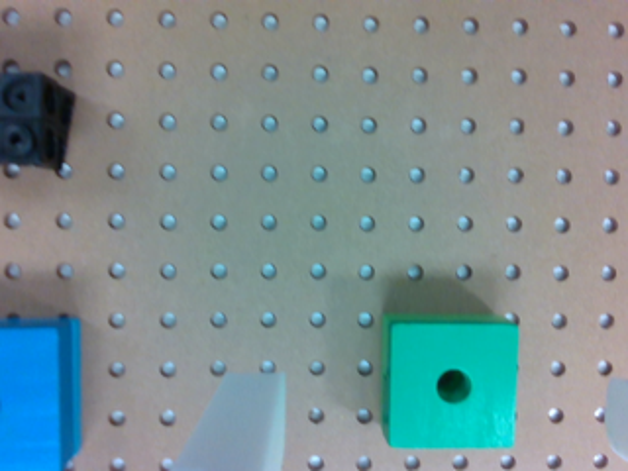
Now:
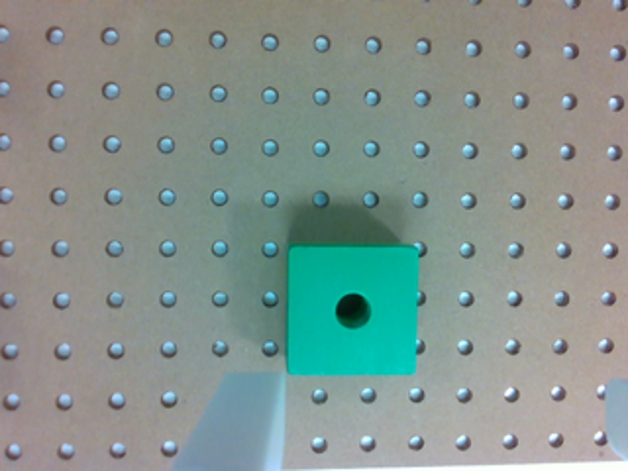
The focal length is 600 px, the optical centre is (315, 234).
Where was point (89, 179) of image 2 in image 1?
[197, 255]
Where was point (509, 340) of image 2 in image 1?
[598, 408]
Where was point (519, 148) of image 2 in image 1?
[609, 222]
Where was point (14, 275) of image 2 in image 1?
[126, 346]
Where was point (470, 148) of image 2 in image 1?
[561, 222]
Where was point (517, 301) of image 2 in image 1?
[607, 370]
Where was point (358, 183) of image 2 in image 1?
[451, 256]
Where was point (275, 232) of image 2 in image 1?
[371, 304]
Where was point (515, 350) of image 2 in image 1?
[604, 418]
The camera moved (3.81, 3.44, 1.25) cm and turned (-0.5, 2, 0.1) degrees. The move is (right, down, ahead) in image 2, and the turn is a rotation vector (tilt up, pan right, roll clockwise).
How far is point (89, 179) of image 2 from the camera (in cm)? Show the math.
Match in image 1: (197, 255)
Lens distortion: small
Without the rotation = (197, 255) rotated by (0.5, -2, -0.1) degrees = (175, 250)
Disparity in x = 175 - 89 = 86 px
Pixels from centre = 175 - 315 = -140 px
Depth = (focal length * move right - pixels from centre * move ahead) / disparity = (600 * 3.81 - (-140) * 1.25) / 86 = (2286 - (-175)) / 86 = 2461 / 86 = 28.6 cm
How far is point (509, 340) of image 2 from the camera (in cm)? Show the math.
Match in image 1: (598, 408)
Lens distortion: small
Without the rotation = (598, 408) rotated by (0.5, -2, -0.1) degrees = (572, 399)
Disparity in x = 572 - 509 = 63 px
Pixels from centre = 572 - 315 = 257 px
Depth = (focal length * move right - pixels from centre * move ahead) / disparity = (600 * 3.81 - 257 * 1.25) / 63 = (2286 - 321.25) / 63 = 1964.75 / 63 = 31.2 cm
